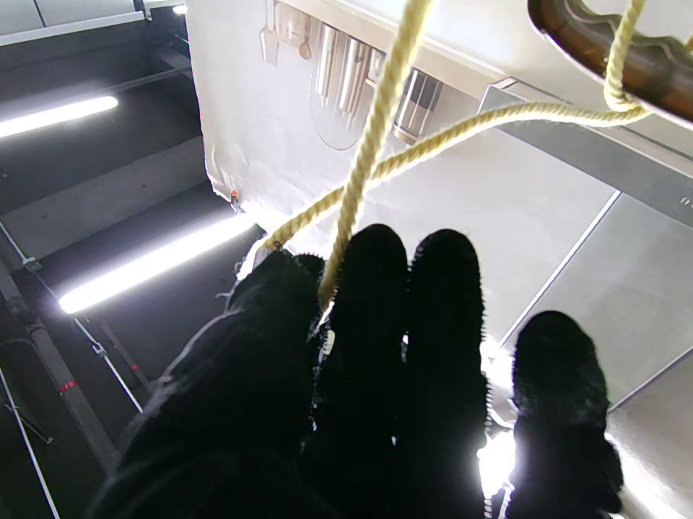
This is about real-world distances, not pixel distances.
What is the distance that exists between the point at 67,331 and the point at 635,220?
11.414ft

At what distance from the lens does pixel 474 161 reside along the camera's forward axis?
20.82 inches

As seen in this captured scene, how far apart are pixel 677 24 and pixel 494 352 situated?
1.468 ft

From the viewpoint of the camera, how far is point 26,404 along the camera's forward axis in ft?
8.732

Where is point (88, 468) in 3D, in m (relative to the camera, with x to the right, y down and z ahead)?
(-1.752, 1.422, 2.579)

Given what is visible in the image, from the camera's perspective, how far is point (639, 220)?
1.377 ft

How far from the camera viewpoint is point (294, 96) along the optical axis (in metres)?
0.771

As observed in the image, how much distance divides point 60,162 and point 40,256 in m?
0.910

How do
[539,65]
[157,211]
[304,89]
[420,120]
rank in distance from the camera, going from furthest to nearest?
[157,211] → [304,89] → [420,120] → [539,65]

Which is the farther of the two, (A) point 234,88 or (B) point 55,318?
(B) point 55,318

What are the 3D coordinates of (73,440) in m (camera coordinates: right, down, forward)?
(-1.879, 1.251, 2.629)

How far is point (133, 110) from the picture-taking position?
12.703 feet

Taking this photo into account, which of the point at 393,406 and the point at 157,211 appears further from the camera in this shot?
the point at 157,211

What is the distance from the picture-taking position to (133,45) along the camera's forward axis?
4365mm

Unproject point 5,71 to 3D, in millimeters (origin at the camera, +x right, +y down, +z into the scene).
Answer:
(-3401, -1875, 3966)

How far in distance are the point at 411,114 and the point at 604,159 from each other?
0.258 m

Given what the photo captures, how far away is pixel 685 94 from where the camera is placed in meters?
0.129

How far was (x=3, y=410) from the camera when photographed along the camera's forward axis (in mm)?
2508

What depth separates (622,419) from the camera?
0.511 meters

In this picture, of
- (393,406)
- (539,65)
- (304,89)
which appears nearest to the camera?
(393,406)

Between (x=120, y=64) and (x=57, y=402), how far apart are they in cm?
341.5

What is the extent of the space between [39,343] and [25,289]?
0.519 m

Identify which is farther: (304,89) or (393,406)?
(304,89)
